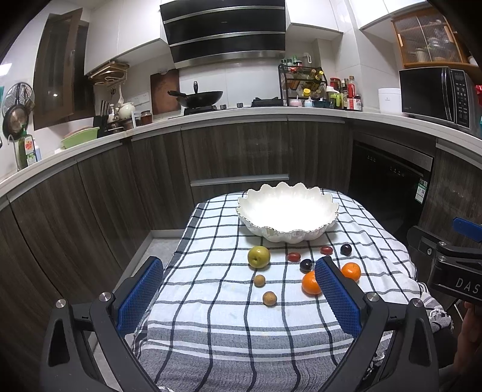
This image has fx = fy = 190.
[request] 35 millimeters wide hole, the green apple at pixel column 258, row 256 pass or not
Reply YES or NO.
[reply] NO
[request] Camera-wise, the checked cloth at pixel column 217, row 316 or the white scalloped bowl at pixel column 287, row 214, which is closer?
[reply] the checked cloth
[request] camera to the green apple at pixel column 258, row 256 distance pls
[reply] 36.0 centimeters
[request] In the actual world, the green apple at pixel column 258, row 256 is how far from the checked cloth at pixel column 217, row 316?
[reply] 14.4 centimeters
